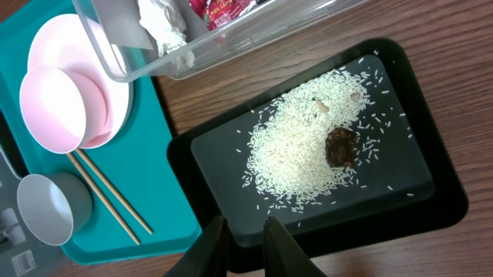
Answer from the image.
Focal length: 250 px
Prompt: What move in the plane at right angles to the fingers makes the tool tip face the white plate near (62, 49) head-on?
Response: Left by 10.7 inches / up by 1.5 inches

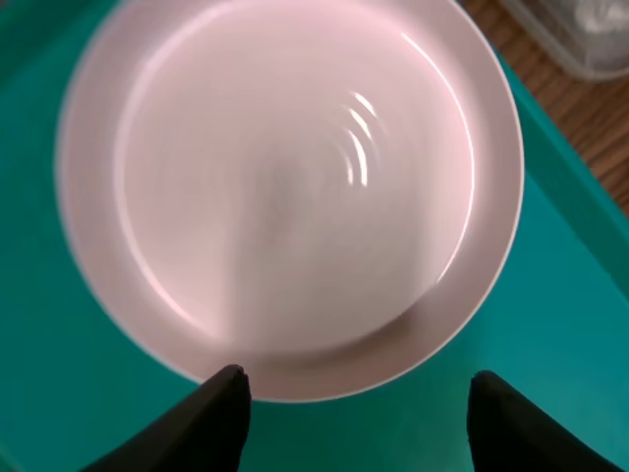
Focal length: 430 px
Prompt: What move in the plane at right angles to the fingers makes the tool tip face the white plate near (290, 142) head-on?
Response: Left by 1.2 inches / up by 1.1 inches

